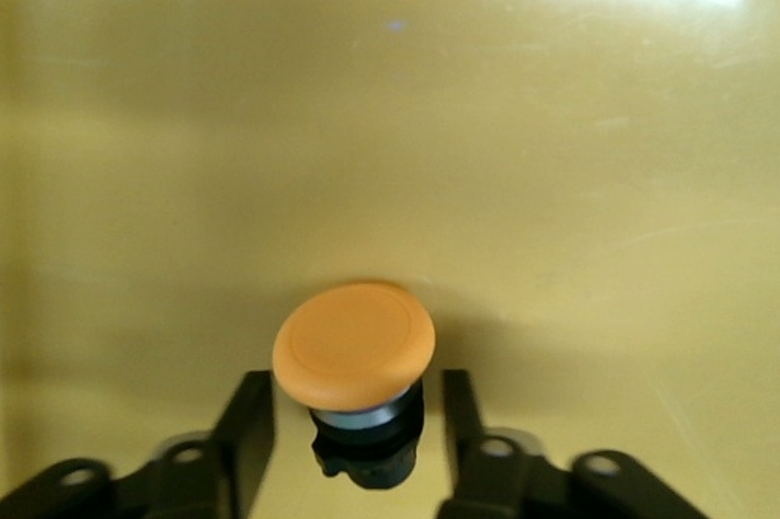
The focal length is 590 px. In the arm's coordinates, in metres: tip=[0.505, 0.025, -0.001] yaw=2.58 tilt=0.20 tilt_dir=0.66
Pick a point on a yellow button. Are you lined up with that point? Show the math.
Yellow button: pixel (356, 344)
Going straight down, the gripper lands at: (357, 408)
Gap right in the image ≈ 0.003 m
Gap up in the image ≈ 0.033 m
Image right, in the arm's axes = (cos(yaw), sin(yaw)) = (cos(2.58), sin(2.58)) = (-0.846, 0.533)
Image up, in the arm's axes = (-sin(yaw), cos(yaw)) = (-0.533, -0.846)
Move = gap right × image right + gap up × image up = 0.003 × (-0.846, 0.533) + 0.033 × (-0.533, -0.846) = (-0.020, -0.026) m
New position = tip + move = (0.505, 0.025) + (-0.020, -0.026) = (0.485, -0.001) m
Distance to move = √((-0.020)² + (-0.026)²) = 0.033 m
Lined up (within 0.02 m)? 0.033 ≥ 0.02, so no
